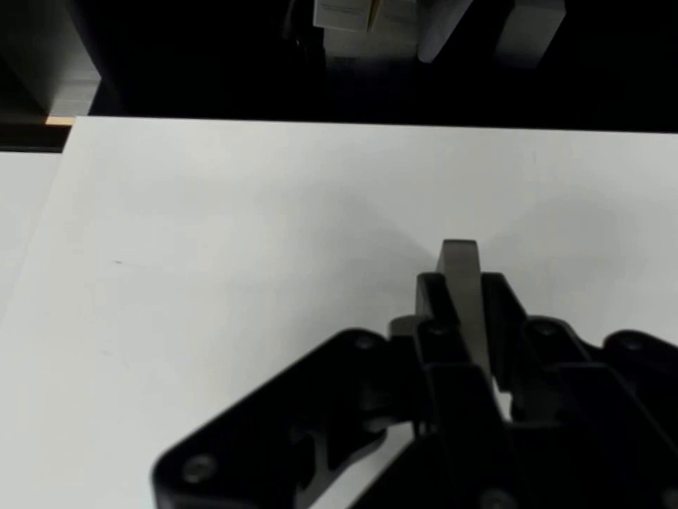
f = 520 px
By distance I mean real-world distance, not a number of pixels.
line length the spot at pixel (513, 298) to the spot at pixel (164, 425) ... 118 millimeters.
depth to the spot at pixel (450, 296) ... 158 millimeters.
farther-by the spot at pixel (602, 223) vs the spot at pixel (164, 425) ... 33 millimeters.
